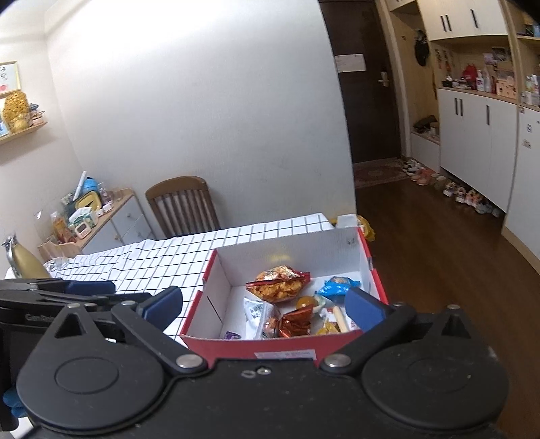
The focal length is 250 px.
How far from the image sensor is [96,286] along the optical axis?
18.6 cm

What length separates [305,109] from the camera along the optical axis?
45.43 inches

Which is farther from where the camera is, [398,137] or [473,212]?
[398,137]

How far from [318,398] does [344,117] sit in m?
1.342

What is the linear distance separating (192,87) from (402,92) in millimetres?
2360

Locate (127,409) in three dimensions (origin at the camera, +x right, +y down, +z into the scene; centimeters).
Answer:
(-2.8, 3.6, 3.5)

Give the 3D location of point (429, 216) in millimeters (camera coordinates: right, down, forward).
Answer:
(1320, -108, 1704)

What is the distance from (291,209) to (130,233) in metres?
0.944

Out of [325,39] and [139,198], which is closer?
[325,39]

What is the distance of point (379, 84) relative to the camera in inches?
91.19

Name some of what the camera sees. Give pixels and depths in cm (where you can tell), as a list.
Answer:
- sideboard (103, 242): 105.5 cm
- red shoebox (284, 348): 28.7 cm
- blue packet (336, 287): 39.4 cm
- brown-red bag (297, 323): 36.1 cm
- round yellow jelly (305, 301)
- small purple candy (232, 335)

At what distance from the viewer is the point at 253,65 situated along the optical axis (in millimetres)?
1036

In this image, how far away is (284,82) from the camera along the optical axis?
1081mm

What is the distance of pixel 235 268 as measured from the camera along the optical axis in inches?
19.63

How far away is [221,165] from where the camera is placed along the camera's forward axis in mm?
1318

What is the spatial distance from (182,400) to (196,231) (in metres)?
1.475

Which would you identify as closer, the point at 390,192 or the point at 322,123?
the point at 322,123

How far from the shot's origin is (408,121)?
2362 millimetres
